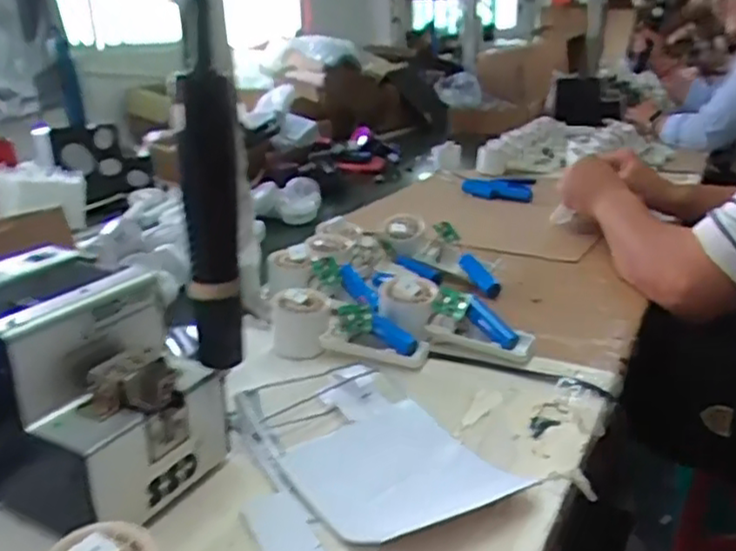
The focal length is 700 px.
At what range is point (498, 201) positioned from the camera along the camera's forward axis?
1258mm

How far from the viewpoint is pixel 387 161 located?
161.6 centimetres

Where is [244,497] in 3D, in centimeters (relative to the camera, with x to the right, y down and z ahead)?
(-8.7, 15.7, 49.1)

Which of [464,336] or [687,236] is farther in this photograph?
[687,236]

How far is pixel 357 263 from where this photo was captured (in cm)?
84.5

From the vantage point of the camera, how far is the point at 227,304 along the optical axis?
0.470 metres

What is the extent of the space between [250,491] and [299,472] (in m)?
0.037

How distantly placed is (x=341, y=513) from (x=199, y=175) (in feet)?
0.793

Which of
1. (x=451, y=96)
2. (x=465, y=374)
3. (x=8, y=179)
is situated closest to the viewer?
(x=465, y=374)

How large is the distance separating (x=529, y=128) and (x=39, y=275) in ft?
4.176

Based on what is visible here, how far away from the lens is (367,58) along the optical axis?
2.727 metres

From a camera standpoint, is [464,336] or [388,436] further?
[464,336]

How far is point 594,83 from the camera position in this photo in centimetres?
189.0

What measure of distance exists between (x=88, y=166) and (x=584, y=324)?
94.9 centimetres

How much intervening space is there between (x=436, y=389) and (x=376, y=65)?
2.244m

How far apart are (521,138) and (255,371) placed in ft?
3.461

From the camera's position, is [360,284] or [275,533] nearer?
[275,533]

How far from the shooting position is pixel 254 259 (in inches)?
31.43

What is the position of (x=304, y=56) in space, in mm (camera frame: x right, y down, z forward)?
(-198, -679, 2160)

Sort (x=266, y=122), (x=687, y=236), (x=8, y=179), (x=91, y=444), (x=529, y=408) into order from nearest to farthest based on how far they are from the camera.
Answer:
1. (x=91, y=444)
2. (x=529, y=408)
3. (x=687, y=236)
4. (x=8, y=179)
5. (x=266, y=122)

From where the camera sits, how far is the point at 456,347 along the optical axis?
26.65 inches

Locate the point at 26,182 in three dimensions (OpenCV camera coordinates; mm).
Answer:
(-556, -151, 1134)

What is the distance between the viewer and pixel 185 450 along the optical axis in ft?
1.590
